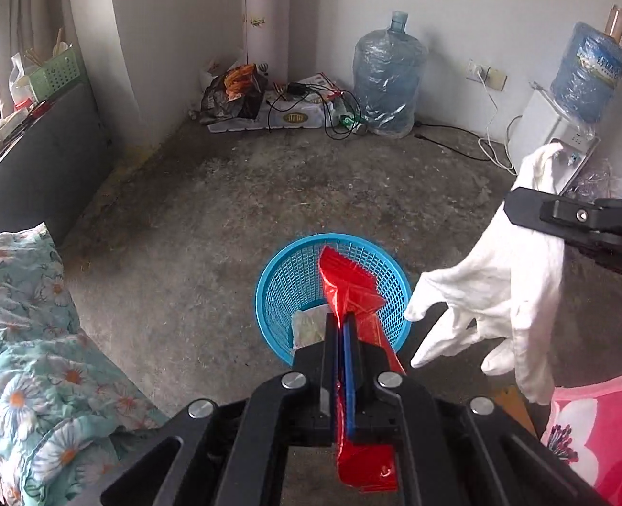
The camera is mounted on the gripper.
pixel of the glossy red plastic wrapper = 352,294
